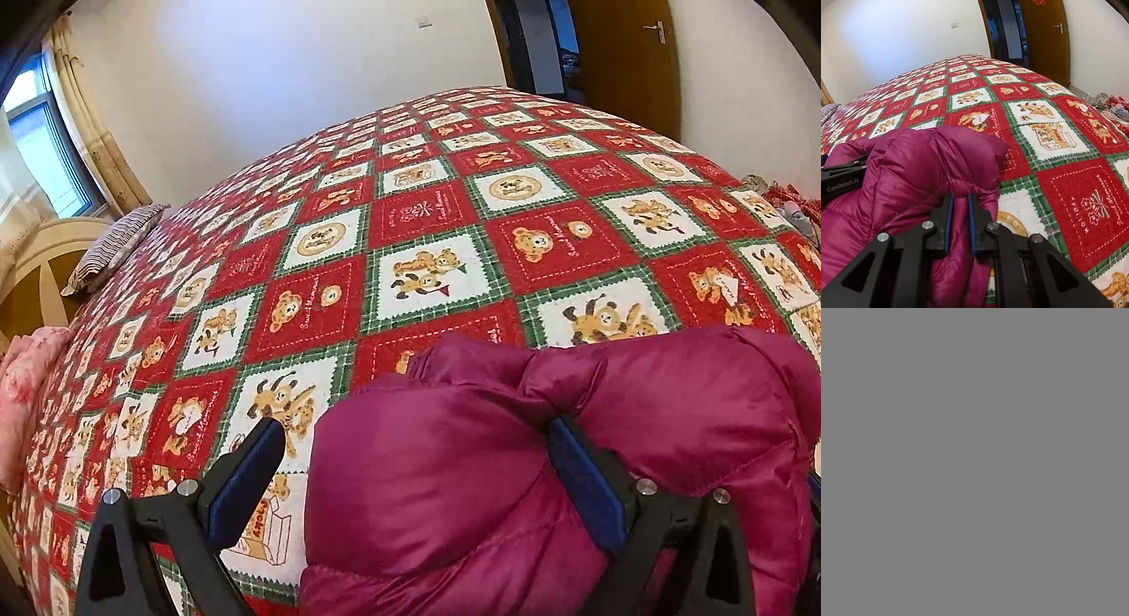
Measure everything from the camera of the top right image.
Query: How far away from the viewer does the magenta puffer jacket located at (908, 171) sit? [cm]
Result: 9.2 cm.
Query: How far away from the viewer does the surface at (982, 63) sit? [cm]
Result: 51.5 cm.
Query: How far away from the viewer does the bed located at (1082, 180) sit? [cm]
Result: 10.9 cm.
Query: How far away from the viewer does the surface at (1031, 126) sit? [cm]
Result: 17.4 cm.
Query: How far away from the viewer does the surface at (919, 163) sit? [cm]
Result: 9.9 cm.
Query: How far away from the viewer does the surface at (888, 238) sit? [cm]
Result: 5.4 cm.
